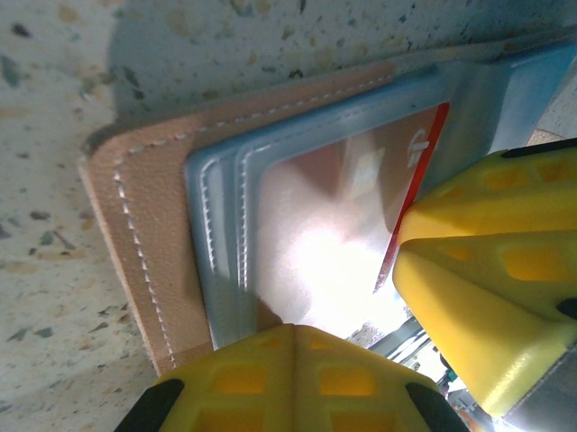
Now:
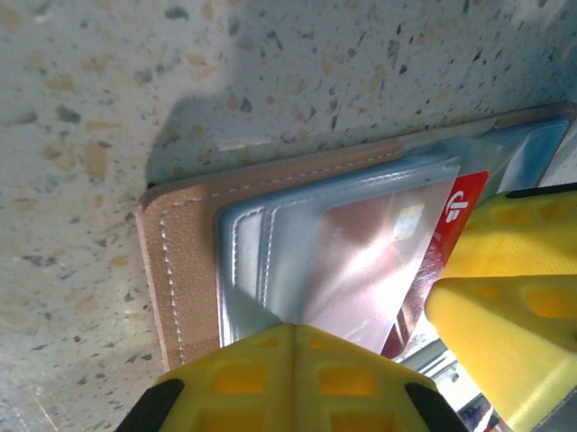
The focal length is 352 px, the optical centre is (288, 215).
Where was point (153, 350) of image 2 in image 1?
[54, 322]
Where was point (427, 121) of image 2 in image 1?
[411, 36]
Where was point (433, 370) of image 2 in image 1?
[396, 359]
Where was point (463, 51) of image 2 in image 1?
out of view
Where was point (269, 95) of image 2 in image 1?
out of view
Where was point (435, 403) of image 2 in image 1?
on the gripper
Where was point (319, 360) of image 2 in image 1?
on the gripper
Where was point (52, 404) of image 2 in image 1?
out of view
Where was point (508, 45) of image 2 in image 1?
out of view
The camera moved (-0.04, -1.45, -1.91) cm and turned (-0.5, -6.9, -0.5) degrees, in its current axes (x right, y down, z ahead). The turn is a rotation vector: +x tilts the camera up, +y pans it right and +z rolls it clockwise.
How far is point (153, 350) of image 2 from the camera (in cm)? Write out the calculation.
Same point in image 1: (54, 322)
Lens distortion: small
With the camera's turn undone = (54, 322) rotated by (0.5, 6.9, 0.5) degrees = (111, 310)
Parallax in x = 111 − 153 = -42 px
Pixels from centre = 111 − 288 = -177 px
Depth = (focal length × move right − pixels from centre × move ahead) ÷ parallax = (352 × (-0.04) − (-177) × (-1.91)) ÷ (-42) = (-14.08 − 338.07) ÷ (-42) = -352.15 ÷ (-42) = 8.4 cm
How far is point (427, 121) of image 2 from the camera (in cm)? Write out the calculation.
Same point in image 1: (411, 36)
Lens distortion: small
With the camera's turn undone = (411, 36) rotated by (0.5, 6.9, 0.5) degrees = (463, 24)
Parallax in y = 24 − 121 = -97 px
Pixels from centre = 24 − 215 = -191 px
Depth = (focal length × move down − pixels from centre × move ahead) ÷ parallax = (352 × (-1.45) − (-191) × (-1.91)) ÷ (-97) = (-510.4 − 364.81) ÷ (-97) = -875.21 ÷ (-97) = 9.0 cm
